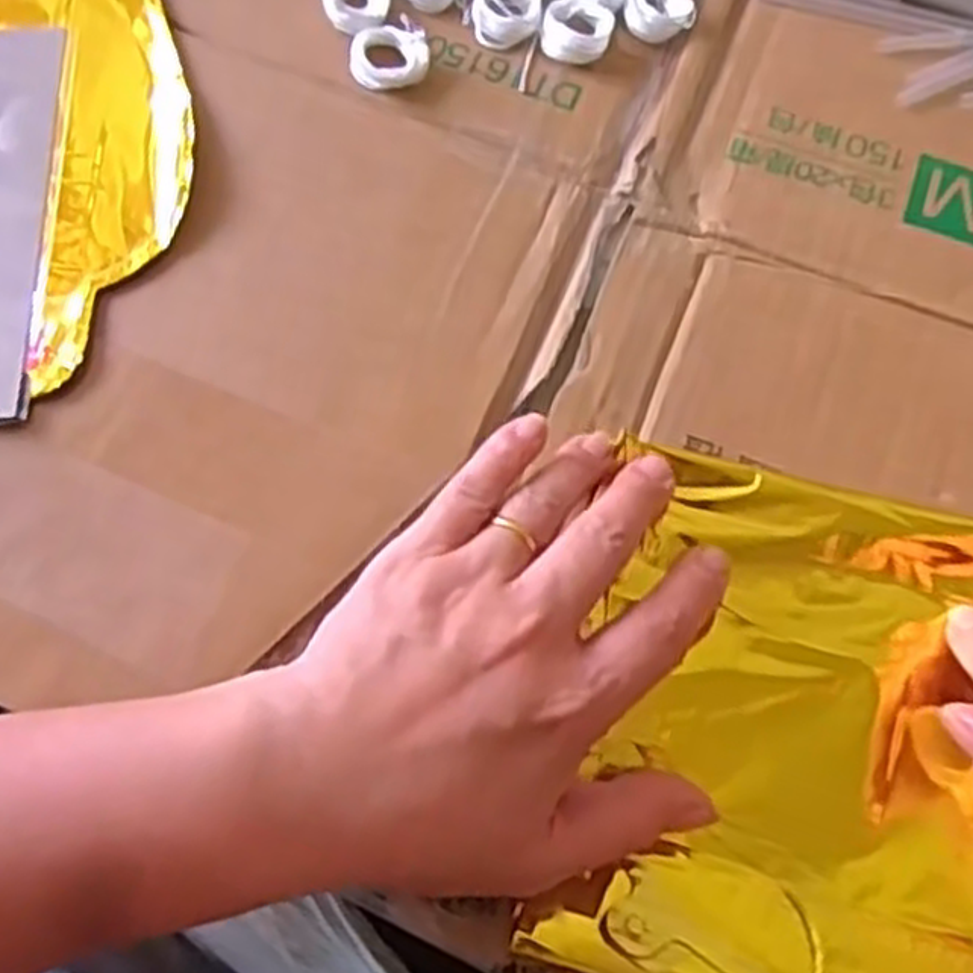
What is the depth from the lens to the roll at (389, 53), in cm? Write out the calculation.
Opposite edges: (348, 56), (430, 56)
Actual span across the line of sight ~ 3.2 cm
Span in the image = 430 - 348 = 82 px
Focal length ~ 1070 px
Depth = focal length * actual span / span in the image = 1070 * 3.2 / 82 = 41.8 cm
